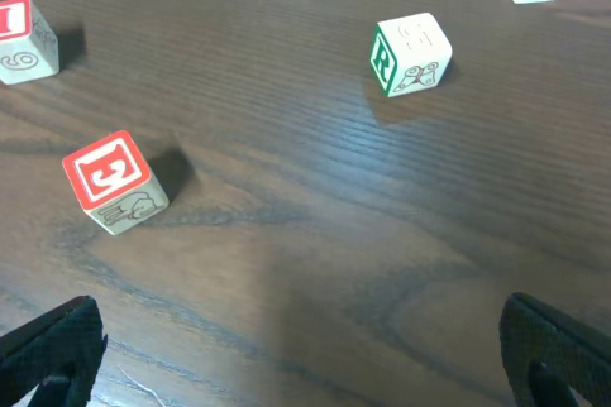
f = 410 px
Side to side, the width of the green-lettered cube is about 4.4 cm.
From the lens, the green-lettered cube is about 20.6 cm away.
